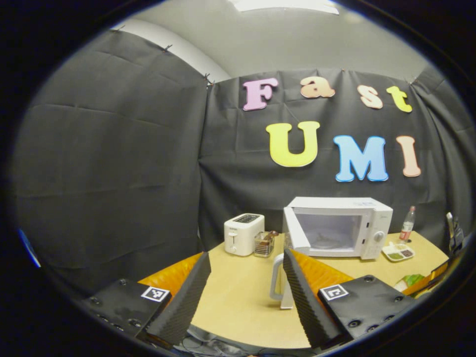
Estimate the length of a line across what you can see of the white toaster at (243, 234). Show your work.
Actual span ≈ 14.4 cm
Opposite edges: (224, 234), (256, 234)
Span in the image = 256 − 224 = 32 px
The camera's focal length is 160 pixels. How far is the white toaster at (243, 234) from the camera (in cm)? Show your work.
Distance = focal length × actual span / span in the image = 160 × 14.4 / 32 = 72.0 cm
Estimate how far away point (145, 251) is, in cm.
68.7
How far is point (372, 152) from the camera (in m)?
0.757
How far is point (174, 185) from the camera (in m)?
0.906
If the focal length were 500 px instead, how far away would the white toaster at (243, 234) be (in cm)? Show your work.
Distance = focal length × actual span / span in the image = 500 × 14.4 / 32 = 225.0 cm
